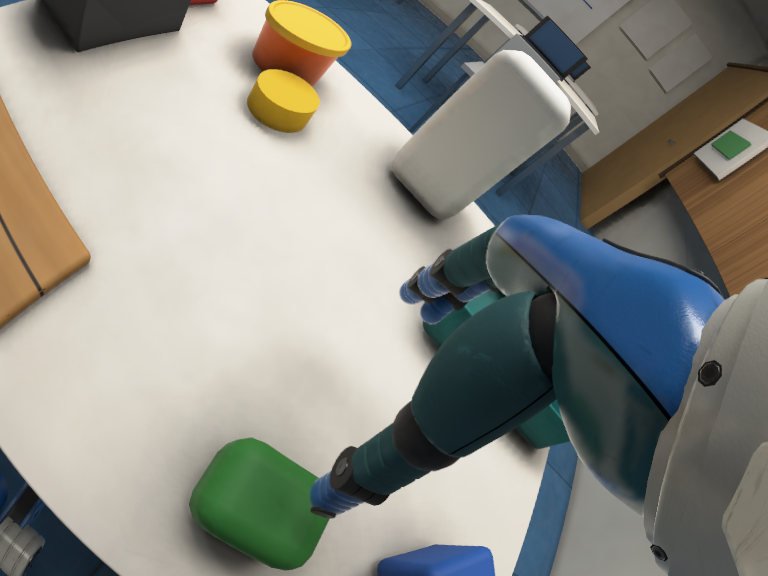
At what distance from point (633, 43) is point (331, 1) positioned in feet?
11.448

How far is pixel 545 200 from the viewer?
8.972 ft

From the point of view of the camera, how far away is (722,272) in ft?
4.124

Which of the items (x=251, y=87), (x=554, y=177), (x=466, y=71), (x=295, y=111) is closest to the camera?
(x=295, y=111)

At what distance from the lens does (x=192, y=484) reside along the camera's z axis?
0.535 feet

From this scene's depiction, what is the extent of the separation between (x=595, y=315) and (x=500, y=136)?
11.31 inches

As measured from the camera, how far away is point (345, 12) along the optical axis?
7.549 feet

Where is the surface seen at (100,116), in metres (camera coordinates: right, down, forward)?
(-0.211, -0.128, 0.213)

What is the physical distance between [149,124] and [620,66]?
5017mm

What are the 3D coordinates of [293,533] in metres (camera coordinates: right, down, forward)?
(-0.039, 0.106, 0.140)

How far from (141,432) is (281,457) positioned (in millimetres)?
77

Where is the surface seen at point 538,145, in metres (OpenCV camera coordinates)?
(0.135, -0.125, 0.303)

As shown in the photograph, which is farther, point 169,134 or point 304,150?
point 304,150

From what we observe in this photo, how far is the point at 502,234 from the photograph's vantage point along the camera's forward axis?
121 millimetres

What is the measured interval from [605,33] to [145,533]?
203.74 inches

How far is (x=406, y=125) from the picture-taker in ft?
6.263

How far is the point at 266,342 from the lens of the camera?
0.227m

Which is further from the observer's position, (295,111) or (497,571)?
(295,111)

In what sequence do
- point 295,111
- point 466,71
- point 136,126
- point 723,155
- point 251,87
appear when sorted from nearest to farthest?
1. point 136,126
2. point 295,111
3. point 251,87
4. point 466,71
5. point 723,155

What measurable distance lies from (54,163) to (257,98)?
0.179 m

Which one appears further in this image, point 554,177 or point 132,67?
point 554,177

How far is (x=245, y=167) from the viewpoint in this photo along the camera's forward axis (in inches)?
10.94

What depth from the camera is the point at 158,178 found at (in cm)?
22.7
